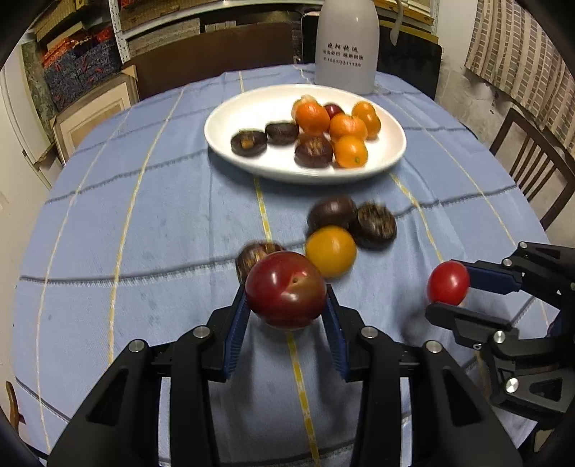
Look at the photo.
<question>So how far away from us is the spot at pixel column 167, row 292 in this picture?
Options: 76mm | 344mm | 162mm</question>
<answer>162mm</answer>
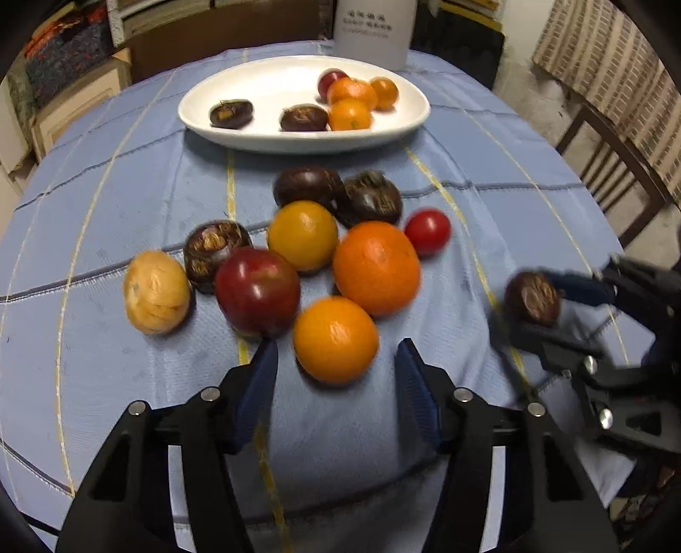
<question>So how far away from us is the spot at pixel column 411, row 292 in this picture?
Options: 118mm | 58mm</question>
<answer>118mm</answer>
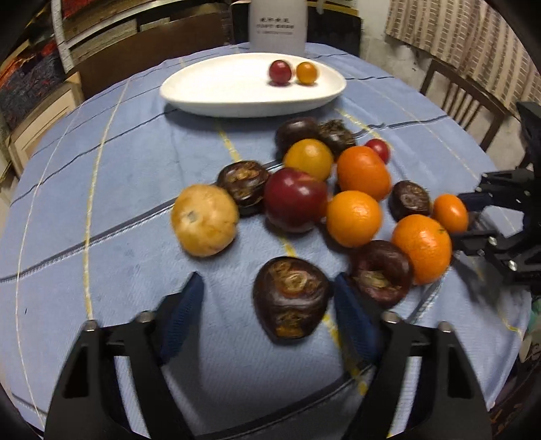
<question>So how far away from us is the spot at pixel column 225, row 110 in this picture?
Options: 404mm | 267mm | 177mm</question>
<answer>177mm</answer>
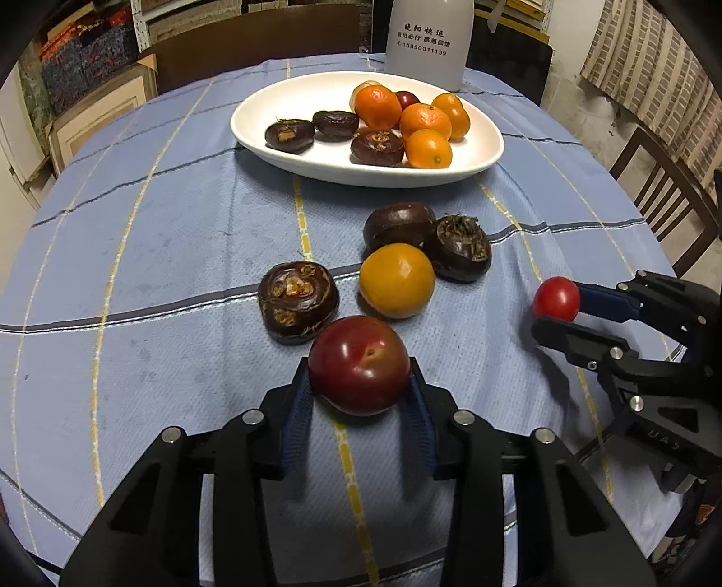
<question>So how far away from us is the spot at pixel column 166, row 232 in this picture?
Options: 66mm | 41mm | 107mm | 172mm</question>
<answer>172mm</answer>
